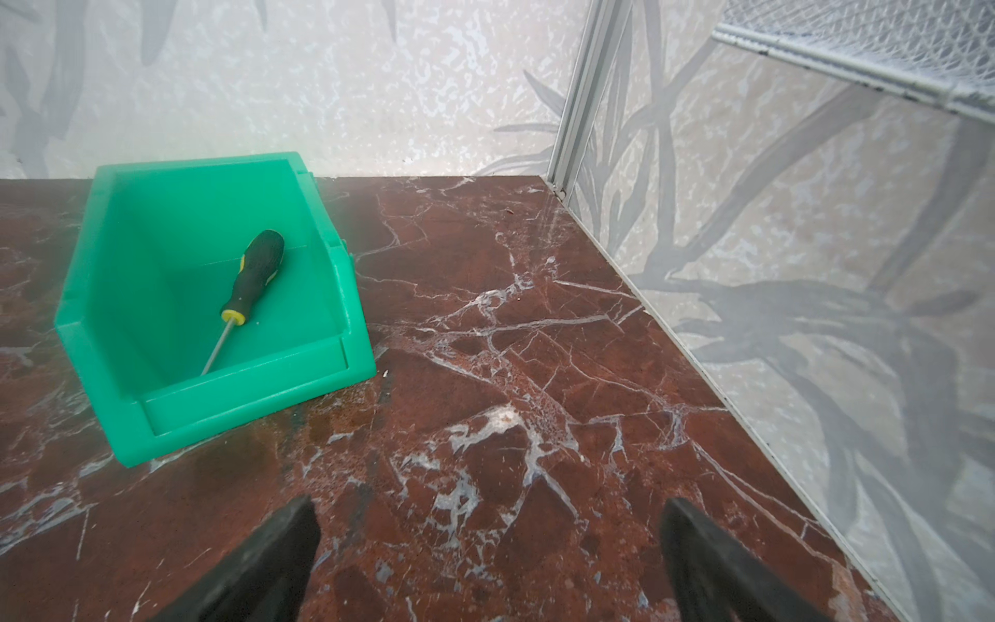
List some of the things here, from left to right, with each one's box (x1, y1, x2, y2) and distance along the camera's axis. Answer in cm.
- green plastic bin: [55, 153, 376, 466], 25.8 cm
- black and yellow screwdriver: [201, 230, 285, 375], 26.9 cm

